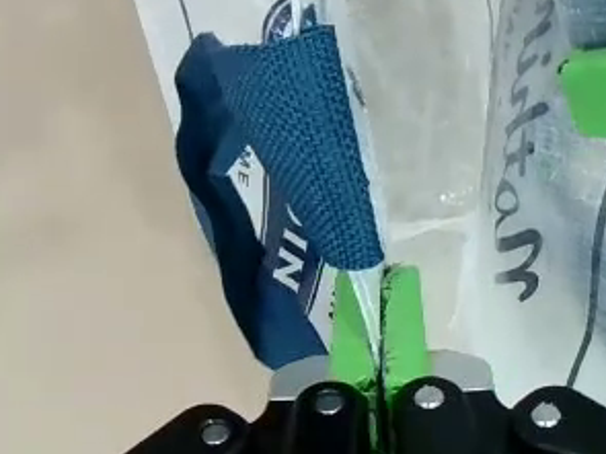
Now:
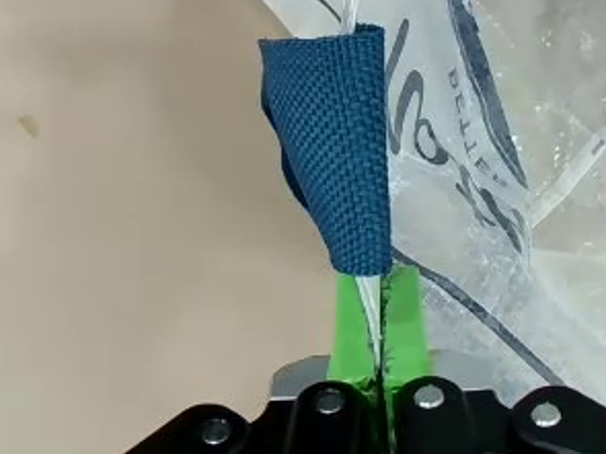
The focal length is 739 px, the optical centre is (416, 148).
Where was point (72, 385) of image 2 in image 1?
out of view
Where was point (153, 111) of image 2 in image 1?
[17, 20]
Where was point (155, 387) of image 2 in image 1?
out of view
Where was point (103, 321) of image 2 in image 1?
out of view
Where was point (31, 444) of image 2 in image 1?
out of view
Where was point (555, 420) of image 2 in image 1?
on the gripper
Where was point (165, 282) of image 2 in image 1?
out of view
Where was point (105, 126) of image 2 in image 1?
out of view
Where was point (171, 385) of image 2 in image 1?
out of view
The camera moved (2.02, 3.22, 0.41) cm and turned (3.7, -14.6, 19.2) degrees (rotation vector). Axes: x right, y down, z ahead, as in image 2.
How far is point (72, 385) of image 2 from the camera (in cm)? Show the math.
In image 1: out of view, so can't triangulate
Estimated depth ≈ 37.6 cm
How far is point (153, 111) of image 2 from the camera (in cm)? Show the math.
In image 1: (17, 20)
Lens distortion: too large to triangulate
Estimated depth ≈ 36.9 cm
